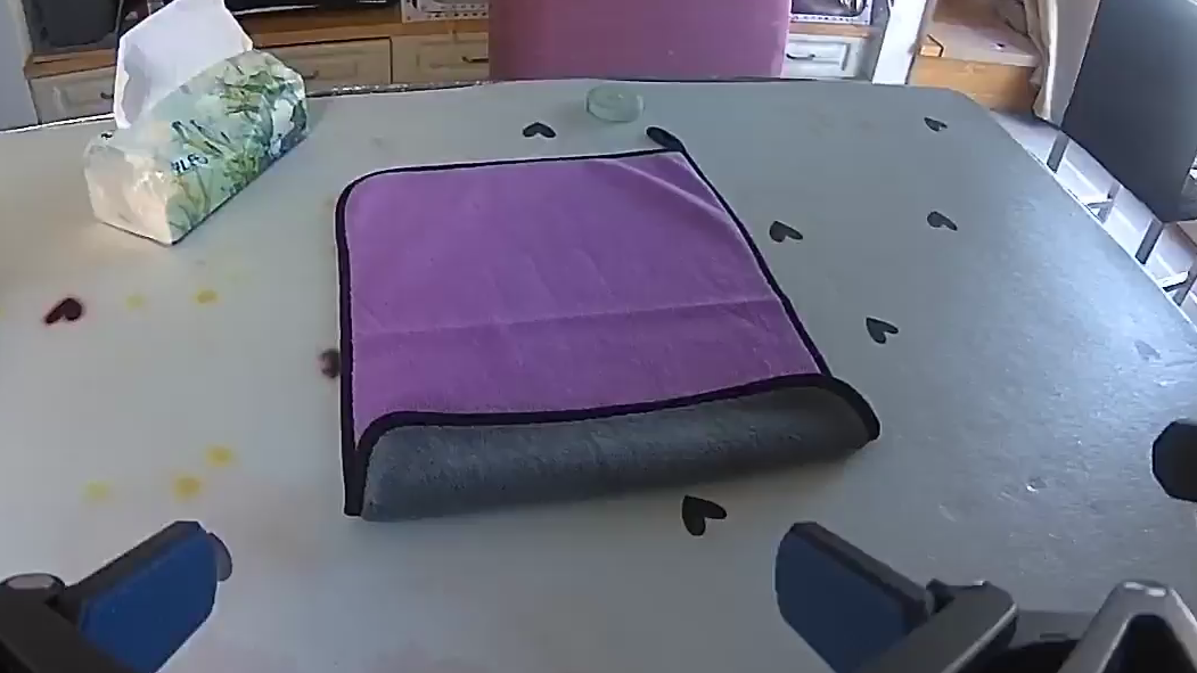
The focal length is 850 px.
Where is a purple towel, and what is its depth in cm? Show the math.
Location: (565, 286)
Edge pixels: (329, 353), (789, 300)
Apparent size = sqrt((789 - 329)**2 + (353 - 300)**2) = 463 px
Real size ~ 30.4 cm
Distance = focal length * real size / apparent size = 850 * 30.4 / 463 = 55.8 cm
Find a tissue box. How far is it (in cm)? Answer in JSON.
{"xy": [202, 150], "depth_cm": 56.9}
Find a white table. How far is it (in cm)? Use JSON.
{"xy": [1009, 298], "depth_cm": 57.3}
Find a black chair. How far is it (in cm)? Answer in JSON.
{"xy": [1157, 82], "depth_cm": 131.1}
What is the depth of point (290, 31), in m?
2.054
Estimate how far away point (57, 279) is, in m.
0.550
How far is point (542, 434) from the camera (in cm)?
45.1
